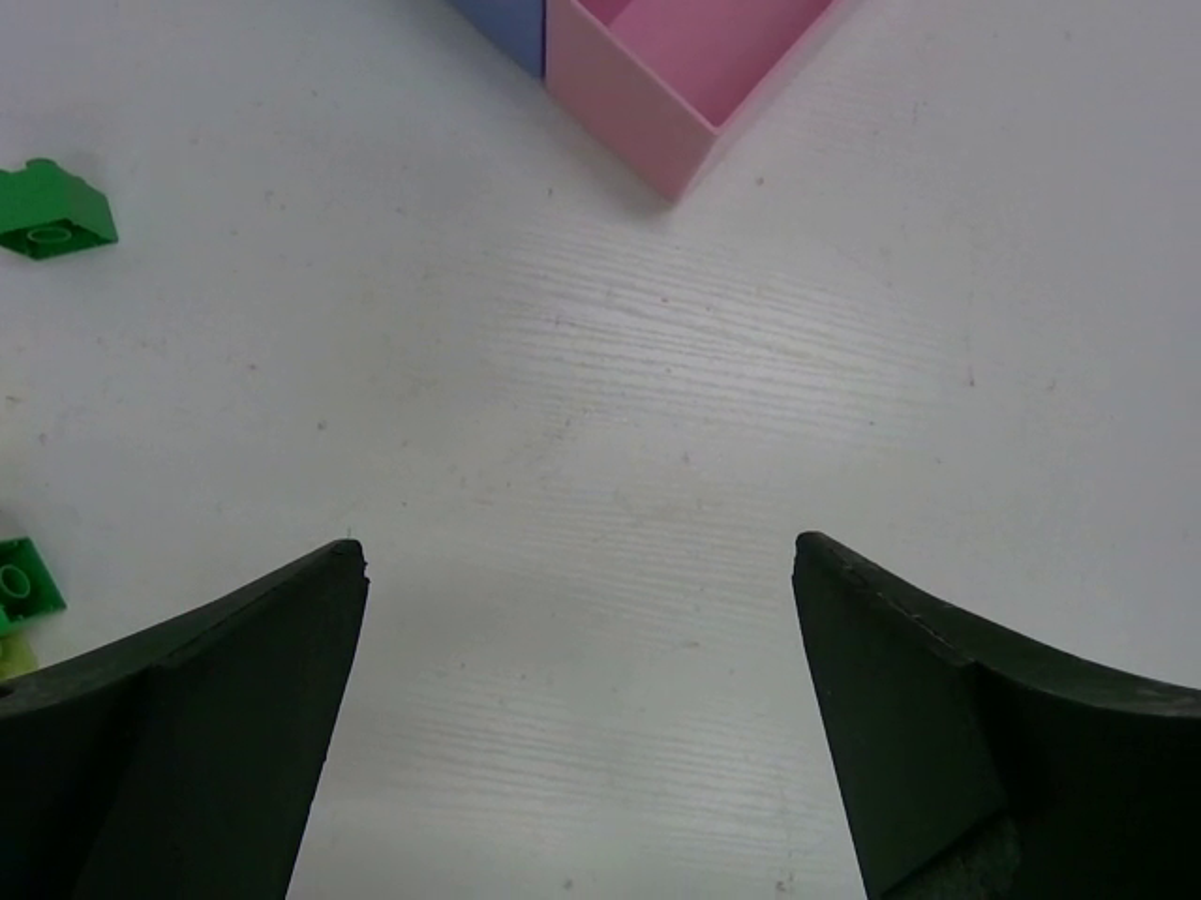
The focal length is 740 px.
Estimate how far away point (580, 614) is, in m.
0.301
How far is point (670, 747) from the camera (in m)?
0.304
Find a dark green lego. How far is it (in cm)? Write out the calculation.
Location: (51, 214)
Opposite edges: (40, 160), (62, 253)
Size in the image = sqrt((62 - 40)^2 + (253 - 160)^2) = 96 px
Real size ≈ 3.6 cm
Depth = focal length * real size / size in the image = 740 * 3.6 / 96 = 27.8 cm
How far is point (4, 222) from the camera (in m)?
0.252
